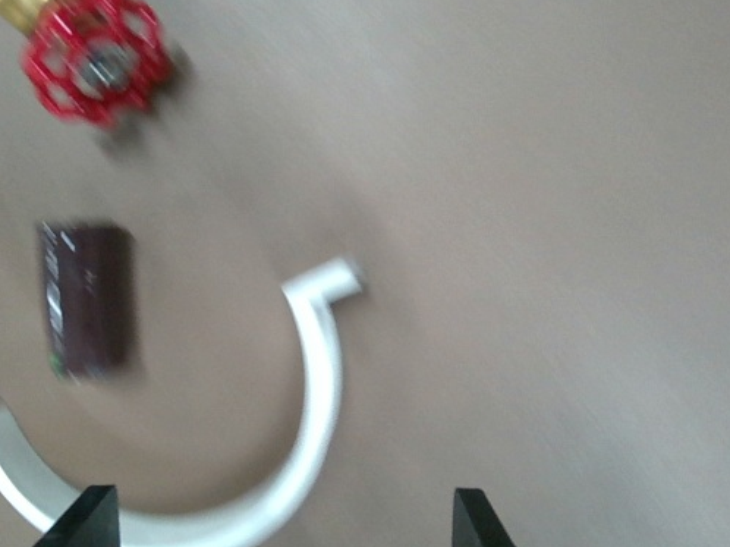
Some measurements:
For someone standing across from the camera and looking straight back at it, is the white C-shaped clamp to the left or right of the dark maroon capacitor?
Left
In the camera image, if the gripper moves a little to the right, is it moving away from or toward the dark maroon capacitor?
Away from
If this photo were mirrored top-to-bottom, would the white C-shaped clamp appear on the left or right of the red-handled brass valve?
Right
